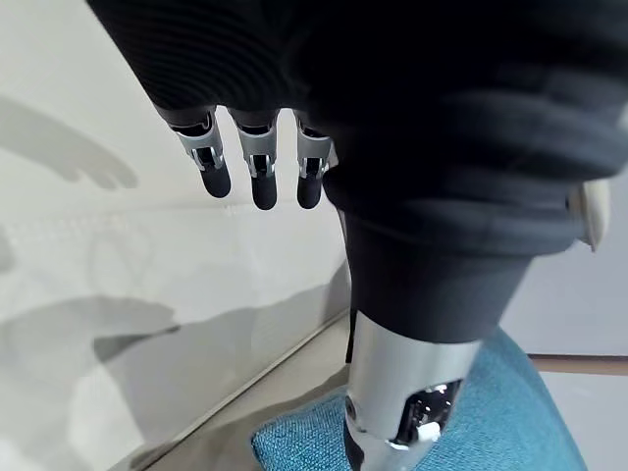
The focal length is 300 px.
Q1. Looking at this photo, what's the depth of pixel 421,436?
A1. Roughly 7.4 centimetres

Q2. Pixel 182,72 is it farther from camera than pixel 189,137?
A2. No

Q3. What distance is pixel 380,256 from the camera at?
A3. Roughly 6.2 centimetres

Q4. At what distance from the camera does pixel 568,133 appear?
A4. Roughly 4.4 centimetres

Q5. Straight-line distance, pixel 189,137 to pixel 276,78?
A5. Roughly 7.4 centimetres

